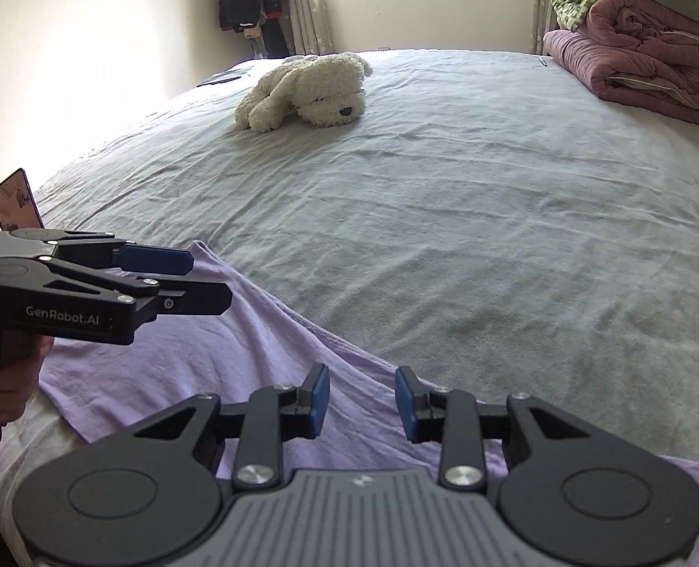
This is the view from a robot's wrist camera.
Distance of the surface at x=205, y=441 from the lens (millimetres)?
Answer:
about 71 millimetres
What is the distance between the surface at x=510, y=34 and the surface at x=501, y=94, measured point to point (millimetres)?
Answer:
about 1790 millimetres
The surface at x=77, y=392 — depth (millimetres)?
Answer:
about 208 millimetres
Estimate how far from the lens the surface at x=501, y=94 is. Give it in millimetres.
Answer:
about 593 millimetres
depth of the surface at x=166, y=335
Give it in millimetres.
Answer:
about 238 millimetres
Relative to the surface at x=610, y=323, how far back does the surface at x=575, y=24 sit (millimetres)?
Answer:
about 378 millimetres
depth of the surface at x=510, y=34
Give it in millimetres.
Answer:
about 1685 millimetres
